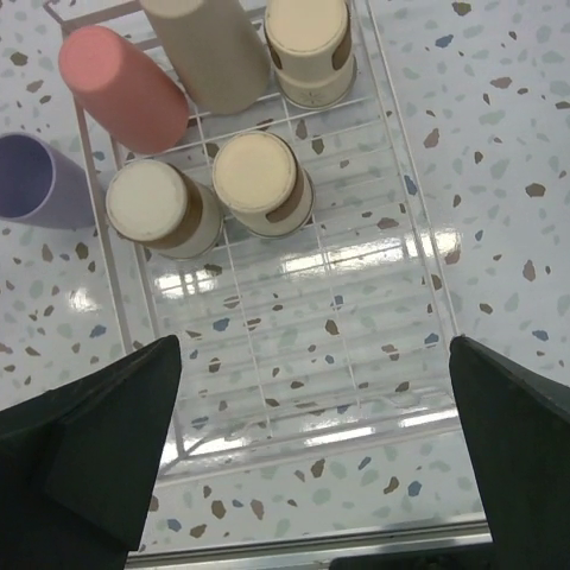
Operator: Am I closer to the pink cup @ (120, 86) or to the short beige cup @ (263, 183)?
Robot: It would be the short beige cup.
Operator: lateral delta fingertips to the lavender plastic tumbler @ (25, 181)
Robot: My estimate is 0.278m left.
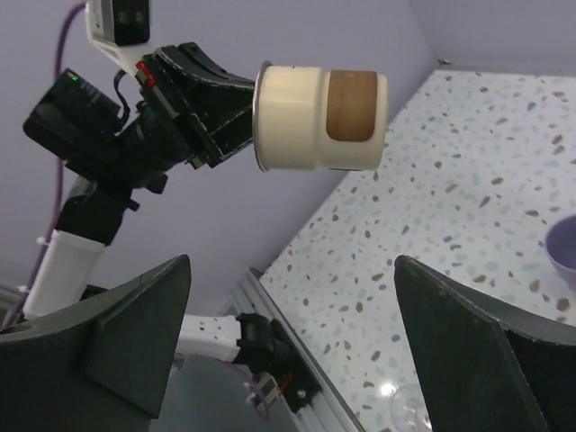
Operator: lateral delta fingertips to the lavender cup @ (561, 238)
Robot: My estimate is 0.328m right.
